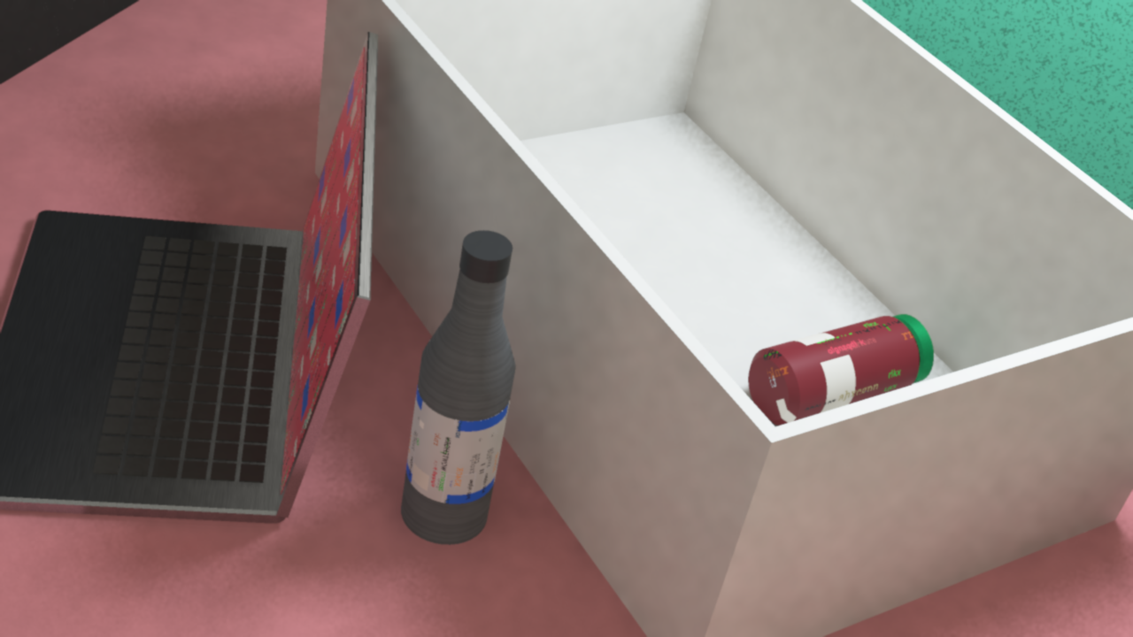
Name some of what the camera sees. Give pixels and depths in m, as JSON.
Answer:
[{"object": "jar", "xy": [839, 367], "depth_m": 1.146}, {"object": "bottle", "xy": [462, 402], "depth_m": 0.939}]

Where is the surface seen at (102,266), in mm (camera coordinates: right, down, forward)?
(-358, -40, 1167)

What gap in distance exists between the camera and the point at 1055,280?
44.85 inches

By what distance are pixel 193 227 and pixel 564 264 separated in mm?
389

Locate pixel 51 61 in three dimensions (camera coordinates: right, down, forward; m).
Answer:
(-0.476, -0.238, 1.400)

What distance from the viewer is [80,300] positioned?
113.3 cm

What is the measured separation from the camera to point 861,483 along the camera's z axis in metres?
0.905

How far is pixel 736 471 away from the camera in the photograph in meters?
0.857

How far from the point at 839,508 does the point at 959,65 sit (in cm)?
98.7

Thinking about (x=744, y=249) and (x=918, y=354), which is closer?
(x=918, y=354)

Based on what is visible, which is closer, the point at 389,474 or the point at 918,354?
the point at 389,474

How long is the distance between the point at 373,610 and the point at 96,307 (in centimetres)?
34.0

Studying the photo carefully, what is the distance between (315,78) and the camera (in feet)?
4.765

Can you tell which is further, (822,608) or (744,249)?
(744,249)

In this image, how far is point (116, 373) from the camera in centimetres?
107.7

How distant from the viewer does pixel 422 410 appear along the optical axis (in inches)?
37.83

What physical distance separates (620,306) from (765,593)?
0.197 metres

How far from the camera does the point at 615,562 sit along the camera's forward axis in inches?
39.51
